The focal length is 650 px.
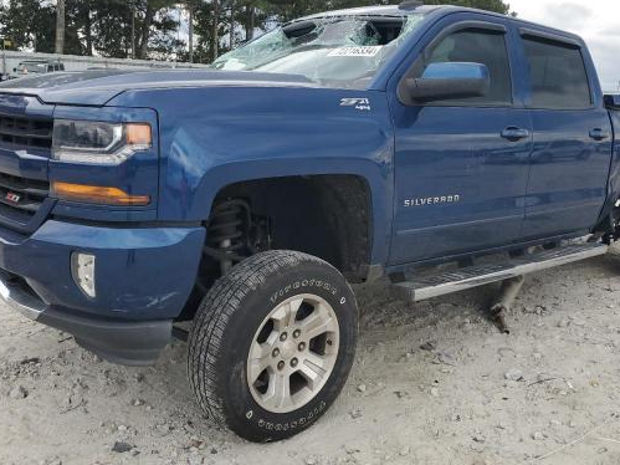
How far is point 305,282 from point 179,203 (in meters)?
0.64

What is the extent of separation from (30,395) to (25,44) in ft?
166

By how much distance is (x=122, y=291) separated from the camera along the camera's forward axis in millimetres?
2405

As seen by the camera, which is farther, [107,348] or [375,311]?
[375,311]

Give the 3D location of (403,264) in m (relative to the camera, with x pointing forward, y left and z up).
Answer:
(3.41, -0.49, -0.17)

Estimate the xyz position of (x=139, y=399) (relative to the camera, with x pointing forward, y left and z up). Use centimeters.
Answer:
(321, 83, -81)

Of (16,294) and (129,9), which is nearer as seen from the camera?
(16,294)

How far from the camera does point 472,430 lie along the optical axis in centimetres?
296

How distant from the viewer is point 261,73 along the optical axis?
3.11 metres

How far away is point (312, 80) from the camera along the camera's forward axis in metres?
3.24

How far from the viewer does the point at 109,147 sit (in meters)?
2.36

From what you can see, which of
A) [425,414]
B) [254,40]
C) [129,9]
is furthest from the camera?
[129,9]

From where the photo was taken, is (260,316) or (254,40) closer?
(260,316)

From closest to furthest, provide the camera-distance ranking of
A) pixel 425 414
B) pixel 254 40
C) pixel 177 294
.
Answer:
pixel 177 294 < pixel 425 414 < pixel 254 40

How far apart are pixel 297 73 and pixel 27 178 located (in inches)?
58.2

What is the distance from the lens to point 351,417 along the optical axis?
3069 mm

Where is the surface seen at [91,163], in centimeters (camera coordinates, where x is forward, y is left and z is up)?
(237, 80, 25)

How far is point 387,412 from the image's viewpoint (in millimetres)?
3115

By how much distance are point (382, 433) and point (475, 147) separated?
5.10 feet

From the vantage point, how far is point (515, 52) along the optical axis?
12.8 ft

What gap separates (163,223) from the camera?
2.43 metres

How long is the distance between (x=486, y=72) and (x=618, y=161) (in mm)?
2089

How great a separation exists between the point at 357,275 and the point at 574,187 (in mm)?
1910
